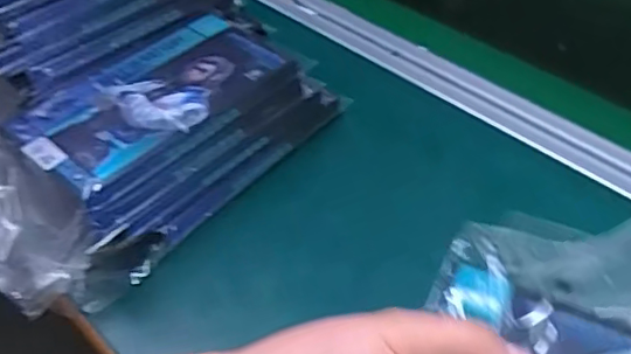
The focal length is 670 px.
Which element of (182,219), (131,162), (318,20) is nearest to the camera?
(131,162)

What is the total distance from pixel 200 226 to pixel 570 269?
0.764 feet

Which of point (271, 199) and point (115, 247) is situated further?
point (271, 199)

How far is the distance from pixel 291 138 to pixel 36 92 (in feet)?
0.55

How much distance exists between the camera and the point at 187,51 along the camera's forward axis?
1.541 ft

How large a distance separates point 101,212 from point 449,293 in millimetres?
206

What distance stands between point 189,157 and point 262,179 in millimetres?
65

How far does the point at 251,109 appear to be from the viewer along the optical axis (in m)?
0.43

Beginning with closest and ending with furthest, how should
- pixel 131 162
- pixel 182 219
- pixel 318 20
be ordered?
pixel 131 162 < pixel 182 219 < pixel 318 20

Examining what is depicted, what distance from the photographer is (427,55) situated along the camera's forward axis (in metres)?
0.56

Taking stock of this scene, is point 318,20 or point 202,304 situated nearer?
point 202,304

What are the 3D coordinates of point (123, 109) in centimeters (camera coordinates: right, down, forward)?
(-12.0, -4.3, 42.8)

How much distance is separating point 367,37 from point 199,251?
266 mm

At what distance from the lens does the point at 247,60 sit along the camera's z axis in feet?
1.47

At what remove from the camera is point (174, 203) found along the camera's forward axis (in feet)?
1.39

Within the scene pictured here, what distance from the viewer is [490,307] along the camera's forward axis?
0.29 meters

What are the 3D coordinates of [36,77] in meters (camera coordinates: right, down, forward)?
(-0.178, -0.064, 0.440)

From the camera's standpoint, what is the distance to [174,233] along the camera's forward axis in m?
0.43

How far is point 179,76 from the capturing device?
0.44 meters

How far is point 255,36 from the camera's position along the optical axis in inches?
18.68

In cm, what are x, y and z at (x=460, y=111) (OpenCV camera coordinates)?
(11.5, -5.2, 52.0)

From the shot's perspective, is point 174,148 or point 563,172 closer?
point 174,148

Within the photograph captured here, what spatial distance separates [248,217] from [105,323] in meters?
0.11
